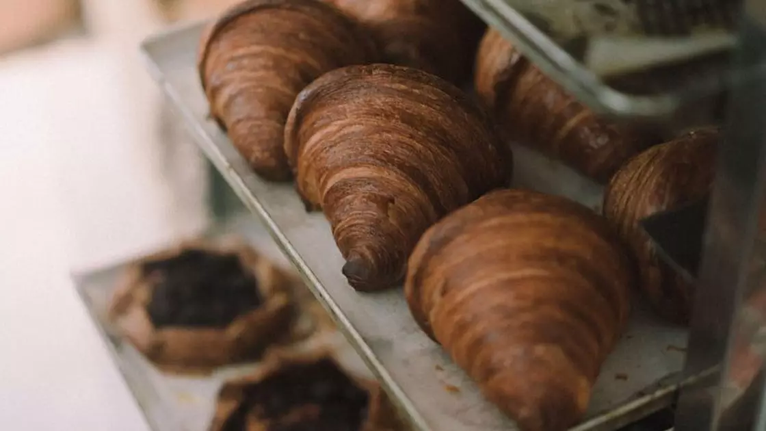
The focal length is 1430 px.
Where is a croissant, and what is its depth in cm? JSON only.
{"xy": [389, 161], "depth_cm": 62.6}
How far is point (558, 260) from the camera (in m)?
0.572
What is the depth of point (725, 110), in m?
0.482
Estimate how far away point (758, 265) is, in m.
0.510
